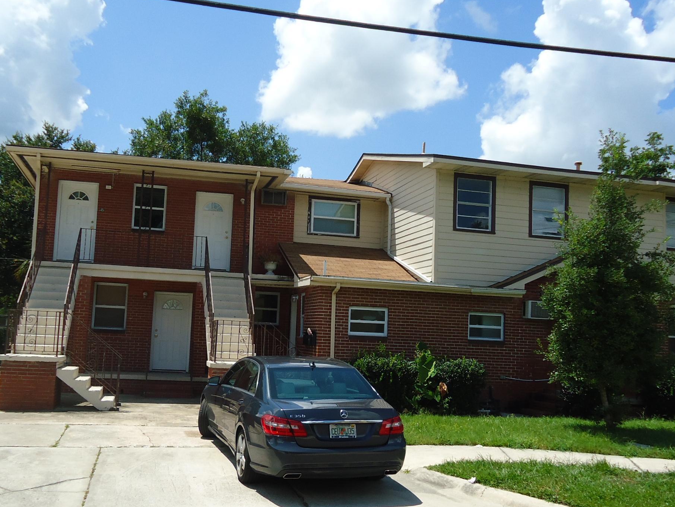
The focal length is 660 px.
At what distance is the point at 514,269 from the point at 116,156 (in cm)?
1084

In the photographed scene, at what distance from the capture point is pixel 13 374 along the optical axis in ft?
41.0

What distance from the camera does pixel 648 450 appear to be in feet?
34.6

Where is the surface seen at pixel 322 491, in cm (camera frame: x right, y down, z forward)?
(-19, 281, 776)

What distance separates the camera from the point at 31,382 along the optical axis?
12572 millimetres

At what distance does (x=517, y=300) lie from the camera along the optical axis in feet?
54.9

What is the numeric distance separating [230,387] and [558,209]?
11953mm

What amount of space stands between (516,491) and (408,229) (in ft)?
37.1

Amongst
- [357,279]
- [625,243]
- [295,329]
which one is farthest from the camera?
[295,329]

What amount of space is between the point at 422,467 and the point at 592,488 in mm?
2109

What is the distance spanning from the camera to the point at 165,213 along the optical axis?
1831cm

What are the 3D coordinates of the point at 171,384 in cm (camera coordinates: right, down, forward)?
(-417, 328, 1629)

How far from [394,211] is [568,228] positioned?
755cm

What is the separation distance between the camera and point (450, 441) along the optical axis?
1058 centimetres

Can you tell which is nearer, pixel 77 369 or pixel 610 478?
pixel 610 478

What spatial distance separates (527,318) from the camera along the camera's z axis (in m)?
16.8

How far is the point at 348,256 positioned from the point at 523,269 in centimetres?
467

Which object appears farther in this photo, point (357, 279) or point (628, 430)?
point (357, 279)

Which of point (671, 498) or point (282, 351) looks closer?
point (671, 498)

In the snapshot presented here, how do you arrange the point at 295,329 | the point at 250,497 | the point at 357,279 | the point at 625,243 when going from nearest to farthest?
the point at 250,497 < the point at 625,243 < the point at 357,279 < the point at 295,329

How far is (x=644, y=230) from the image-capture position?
717 inches

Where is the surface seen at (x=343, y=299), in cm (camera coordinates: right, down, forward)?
(12, 105, 1532)

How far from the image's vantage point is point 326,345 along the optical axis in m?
15.0
